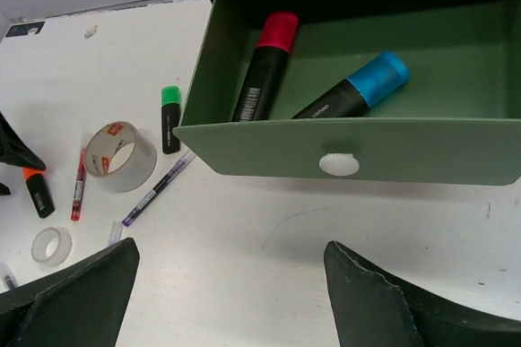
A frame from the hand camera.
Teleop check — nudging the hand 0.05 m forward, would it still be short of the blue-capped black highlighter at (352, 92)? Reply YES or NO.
YES.
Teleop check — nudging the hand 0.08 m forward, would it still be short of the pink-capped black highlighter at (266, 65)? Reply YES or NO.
YES.
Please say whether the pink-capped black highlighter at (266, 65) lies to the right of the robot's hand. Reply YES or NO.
YES.
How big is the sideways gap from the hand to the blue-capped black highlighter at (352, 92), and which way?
7.4 cm right or so.
